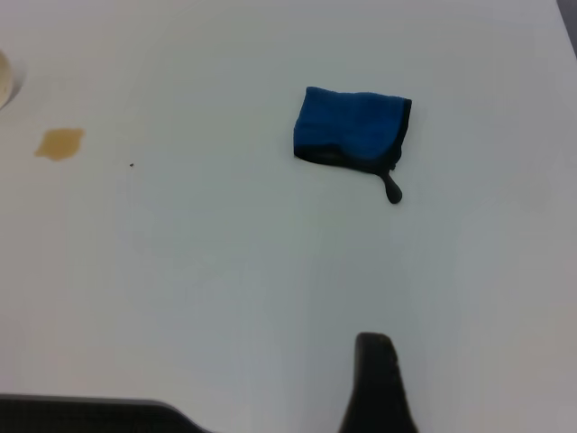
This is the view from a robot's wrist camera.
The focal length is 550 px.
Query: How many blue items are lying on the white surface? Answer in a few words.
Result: Just one
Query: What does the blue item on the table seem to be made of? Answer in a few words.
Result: Some kind of fabric
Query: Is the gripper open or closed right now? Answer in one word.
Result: Open
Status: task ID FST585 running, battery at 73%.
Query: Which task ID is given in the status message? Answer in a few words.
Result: FST585
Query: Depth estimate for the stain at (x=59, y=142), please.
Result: about 23.8 in
